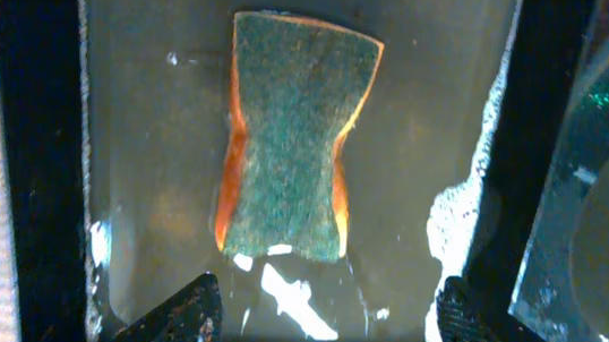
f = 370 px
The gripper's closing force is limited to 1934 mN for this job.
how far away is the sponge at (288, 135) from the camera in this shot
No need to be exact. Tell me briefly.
Maybe 5 inches.

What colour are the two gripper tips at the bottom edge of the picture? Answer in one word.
Black

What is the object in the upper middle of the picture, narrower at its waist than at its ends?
It is a sponge with a scouring layer on top.

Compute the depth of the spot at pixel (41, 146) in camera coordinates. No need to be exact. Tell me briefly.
That's 5 inches.

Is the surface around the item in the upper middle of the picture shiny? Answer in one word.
Yes

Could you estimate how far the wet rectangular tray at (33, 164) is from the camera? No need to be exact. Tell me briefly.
Estimated at 5 inches.

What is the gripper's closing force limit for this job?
The closing force limit is 1934 mN.

